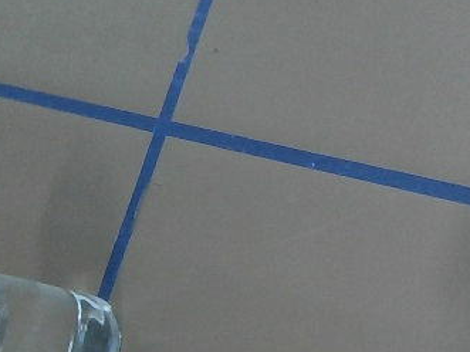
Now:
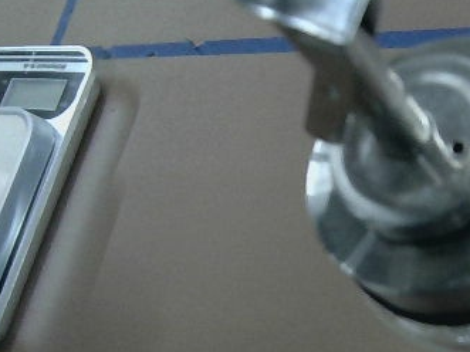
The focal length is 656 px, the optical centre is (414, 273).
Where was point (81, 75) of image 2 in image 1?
out of view
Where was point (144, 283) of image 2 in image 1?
out of view
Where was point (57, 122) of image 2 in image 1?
out of view
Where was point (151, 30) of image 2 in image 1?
out of view
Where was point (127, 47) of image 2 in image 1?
out of view
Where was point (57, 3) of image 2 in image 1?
out of view
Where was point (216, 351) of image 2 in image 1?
out of view
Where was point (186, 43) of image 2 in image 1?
out of view
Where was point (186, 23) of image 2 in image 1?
out of view
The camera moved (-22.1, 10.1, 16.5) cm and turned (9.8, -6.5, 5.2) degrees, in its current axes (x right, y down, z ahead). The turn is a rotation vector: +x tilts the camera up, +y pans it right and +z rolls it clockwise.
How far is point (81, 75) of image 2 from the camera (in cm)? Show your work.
Same point in image 1: out of view, so can't triangulate
Estimated depth ≈ 39.7 cm
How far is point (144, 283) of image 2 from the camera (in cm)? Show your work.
Same point in image 1: out of view, so can't triangulate
Estimated depth ≈ 35.6 cm
